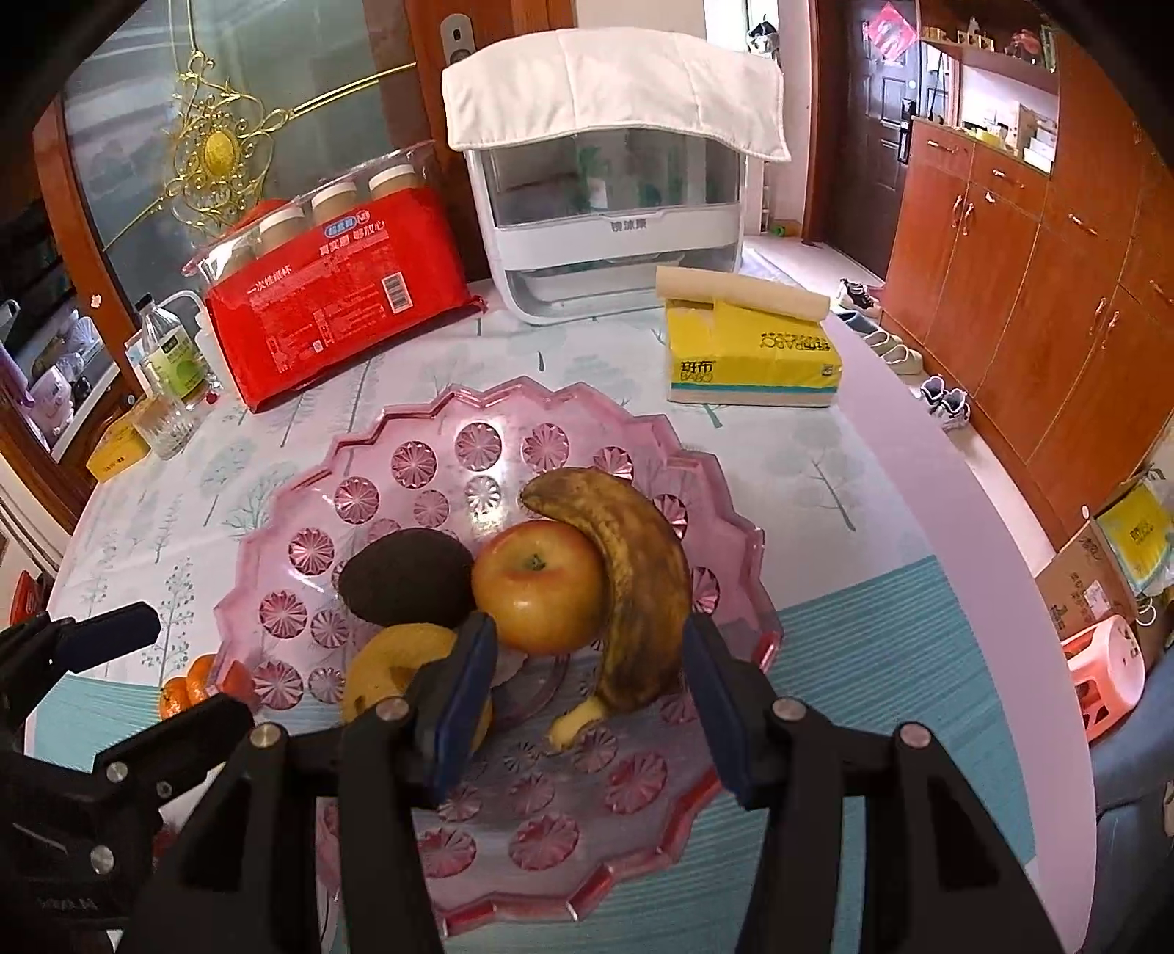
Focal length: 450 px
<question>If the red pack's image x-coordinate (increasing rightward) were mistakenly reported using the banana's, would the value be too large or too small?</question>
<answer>too large</answer>
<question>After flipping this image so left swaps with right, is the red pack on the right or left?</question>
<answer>right</answer>
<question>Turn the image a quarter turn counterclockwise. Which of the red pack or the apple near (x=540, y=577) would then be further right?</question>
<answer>the apple</answer>
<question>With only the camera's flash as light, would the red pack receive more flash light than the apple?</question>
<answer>no</answer>
